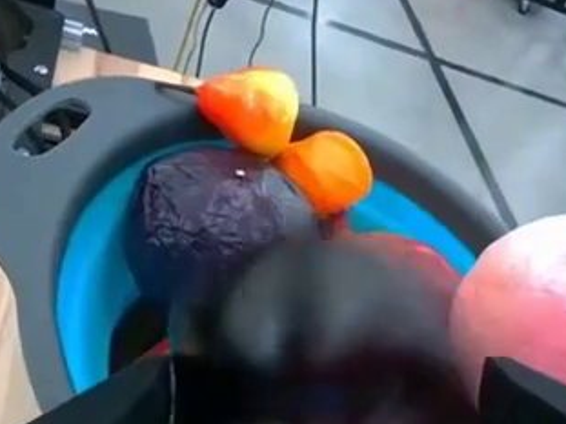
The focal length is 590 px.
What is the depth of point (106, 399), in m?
0.09
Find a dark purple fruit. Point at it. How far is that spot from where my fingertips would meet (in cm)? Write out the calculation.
Where the fingertips would meet: pixel (332, 383), depth ≈ 10.9 cm
Dark purple fruit: pixel (217, 204), depth ≈ 18.0 cm
Forward = object depth − fingertip depth = 18.0 − 10.9 = 7.1 cm
Right of the fingertips ≈ -2.8 cm
Down from the fingertips ≈ -4.2 cm
Straight-line distance = √(forward² + right² + down²) = √(7.1² + (-2.8)² + (-4.2)²) = 8.7 cm
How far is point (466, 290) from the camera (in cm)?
15.9
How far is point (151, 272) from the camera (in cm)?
17.8
